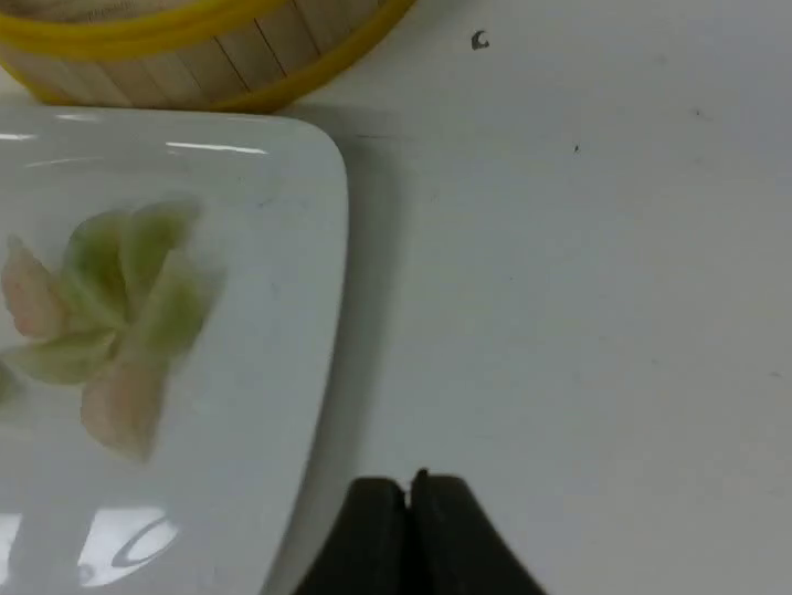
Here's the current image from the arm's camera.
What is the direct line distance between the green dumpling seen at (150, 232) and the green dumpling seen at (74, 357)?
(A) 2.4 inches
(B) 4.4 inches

(A) 2.4 inches

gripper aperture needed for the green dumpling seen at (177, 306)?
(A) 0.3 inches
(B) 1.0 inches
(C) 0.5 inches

(B) 1.0 inches

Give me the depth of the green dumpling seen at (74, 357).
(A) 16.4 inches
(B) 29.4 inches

(A) 16.4 inches

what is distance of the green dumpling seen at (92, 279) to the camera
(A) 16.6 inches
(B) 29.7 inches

(A) 16.6 inches

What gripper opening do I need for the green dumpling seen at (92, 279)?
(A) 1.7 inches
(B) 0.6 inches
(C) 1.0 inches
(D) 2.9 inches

(C) 1.0 inches

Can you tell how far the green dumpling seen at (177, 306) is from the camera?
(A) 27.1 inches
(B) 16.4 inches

(B) 16.4 inches

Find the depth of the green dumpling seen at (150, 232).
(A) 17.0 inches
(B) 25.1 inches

(A) 17.0 inches

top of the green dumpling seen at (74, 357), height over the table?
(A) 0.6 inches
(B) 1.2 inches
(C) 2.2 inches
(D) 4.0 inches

(A) 0.6 inches

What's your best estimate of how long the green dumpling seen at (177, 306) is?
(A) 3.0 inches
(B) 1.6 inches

(B) 1.6 inches

